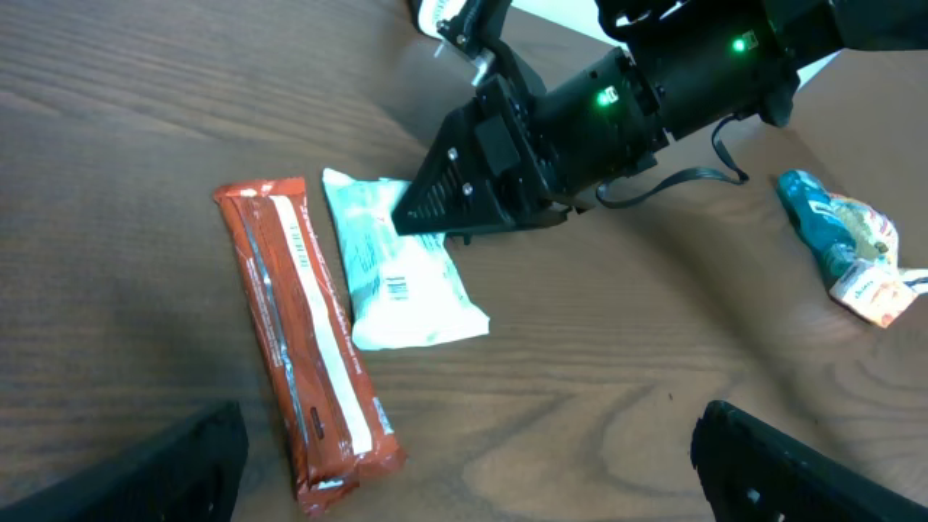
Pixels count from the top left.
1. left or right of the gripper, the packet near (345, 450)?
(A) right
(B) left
(B)
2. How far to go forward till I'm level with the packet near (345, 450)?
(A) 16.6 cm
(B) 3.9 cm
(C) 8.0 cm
(C)
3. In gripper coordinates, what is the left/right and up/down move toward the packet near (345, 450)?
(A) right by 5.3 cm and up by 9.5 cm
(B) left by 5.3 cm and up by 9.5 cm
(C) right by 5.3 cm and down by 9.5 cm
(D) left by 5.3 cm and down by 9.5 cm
(D)
